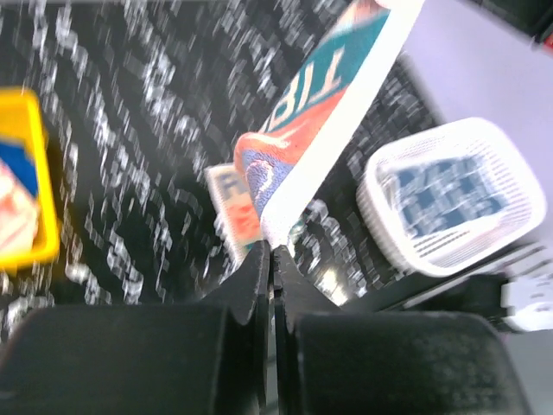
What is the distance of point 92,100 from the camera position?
568mm

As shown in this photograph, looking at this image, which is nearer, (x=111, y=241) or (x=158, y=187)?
(x=111, y=241)

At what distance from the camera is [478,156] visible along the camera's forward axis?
675 millimetres

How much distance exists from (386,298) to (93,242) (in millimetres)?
479

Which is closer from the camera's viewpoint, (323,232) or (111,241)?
(111,241)

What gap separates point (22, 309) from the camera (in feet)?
1.43

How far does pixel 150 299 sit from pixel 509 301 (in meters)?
0.50

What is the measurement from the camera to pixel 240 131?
2.048ft

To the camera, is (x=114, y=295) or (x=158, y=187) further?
(x=158, y=187)

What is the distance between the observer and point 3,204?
1.424 feet

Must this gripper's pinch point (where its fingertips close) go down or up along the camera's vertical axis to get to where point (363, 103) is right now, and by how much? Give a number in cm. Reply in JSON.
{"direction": "up", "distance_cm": 7.3}

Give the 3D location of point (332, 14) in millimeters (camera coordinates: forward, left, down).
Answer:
(816, -133, -480)

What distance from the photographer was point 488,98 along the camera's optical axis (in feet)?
2.41

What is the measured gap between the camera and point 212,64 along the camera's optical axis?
2.176 ft

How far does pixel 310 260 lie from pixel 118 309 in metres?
0.55

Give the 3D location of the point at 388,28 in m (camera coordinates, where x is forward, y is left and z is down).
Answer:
(0.168, -0.056, -0.091)

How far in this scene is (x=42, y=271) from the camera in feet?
1.50

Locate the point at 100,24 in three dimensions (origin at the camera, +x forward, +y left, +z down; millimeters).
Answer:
(627, 334, -350)

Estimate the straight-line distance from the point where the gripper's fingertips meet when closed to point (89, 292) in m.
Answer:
0.42

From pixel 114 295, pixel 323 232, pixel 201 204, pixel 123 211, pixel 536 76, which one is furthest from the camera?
pixel 536 76

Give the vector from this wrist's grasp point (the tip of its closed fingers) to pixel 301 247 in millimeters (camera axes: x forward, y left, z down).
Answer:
(426, -43, 44)

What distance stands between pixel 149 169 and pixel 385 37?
46.7 centimetres

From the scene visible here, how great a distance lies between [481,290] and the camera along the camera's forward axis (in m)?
0.49

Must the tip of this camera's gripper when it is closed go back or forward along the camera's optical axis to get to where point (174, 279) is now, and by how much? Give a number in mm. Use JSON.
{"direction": "forward", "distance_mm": 351}

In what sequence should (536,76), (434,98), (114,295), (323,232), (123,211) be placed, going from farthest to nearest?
1. (434,98)
2. (536,76)
3. (323,232)
4. (123,211)
5. (114,295)

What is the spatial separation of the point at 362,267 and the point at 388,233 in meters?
0.08

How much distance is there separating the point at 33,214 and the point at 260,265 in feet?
1.52
